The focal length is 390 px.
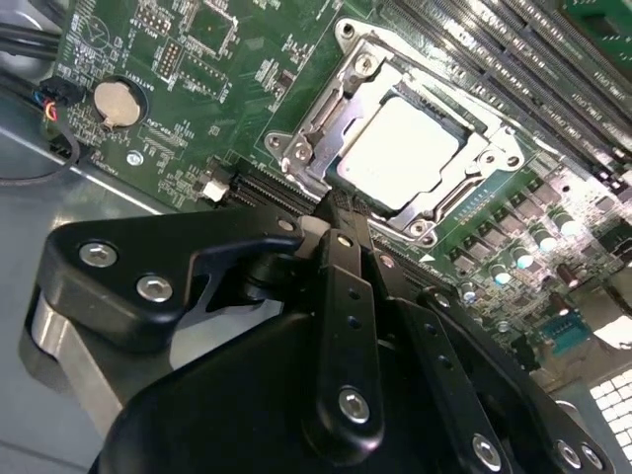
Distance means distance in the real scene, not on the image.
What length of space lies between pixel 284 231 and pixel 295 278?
14 millimetres

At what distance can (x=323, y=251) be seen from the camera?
4.38 inches

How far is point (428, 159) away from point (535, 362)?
0.145 meters

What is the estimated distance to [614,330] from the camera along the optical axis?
0.642 ft

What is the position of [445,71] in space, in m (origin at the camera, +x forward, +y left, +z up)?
(0.156, -0.053, 0.066)

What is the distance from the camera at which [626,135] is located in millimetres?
164

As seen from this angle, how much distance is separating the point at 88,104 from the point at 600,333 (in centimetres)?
27.2

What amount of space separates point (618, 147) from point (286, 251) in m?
0.156

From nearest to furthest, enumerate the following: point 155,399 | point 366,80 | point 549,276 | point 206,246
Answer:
point 155,399
point 206,246
point 366,80
point 549,276

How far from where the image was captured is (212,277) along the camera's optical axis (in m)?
0.093

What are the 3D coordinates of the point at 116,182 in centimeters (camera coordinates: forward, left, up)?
(19.6, 10.0, 2.7)

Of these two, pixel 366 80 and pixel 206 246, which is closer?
pixel 206 246

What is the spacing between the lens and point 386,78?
15.4 centimetres

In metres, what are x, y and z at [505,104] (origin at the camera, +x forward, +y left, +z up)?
(0.163, -0.080, 0.055)

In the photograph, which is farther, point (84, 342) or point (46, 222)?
point (46, 222)

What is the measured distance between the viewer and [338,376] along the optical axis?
0.066m

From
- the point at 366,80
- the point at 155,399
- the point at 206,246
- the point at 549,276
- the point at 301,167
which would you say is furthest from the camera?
the point at 549,276

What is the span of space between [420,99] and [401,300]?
0.097 metres

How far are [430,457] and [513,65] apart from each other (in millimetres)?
147

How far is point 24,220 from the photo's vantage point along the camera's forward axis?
0.155 metres

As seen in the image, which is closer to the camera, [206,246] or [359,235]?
[206,246]

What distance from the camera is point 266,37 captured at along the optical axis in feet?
0.508

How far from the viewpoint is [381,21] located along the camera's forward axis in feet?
0.486
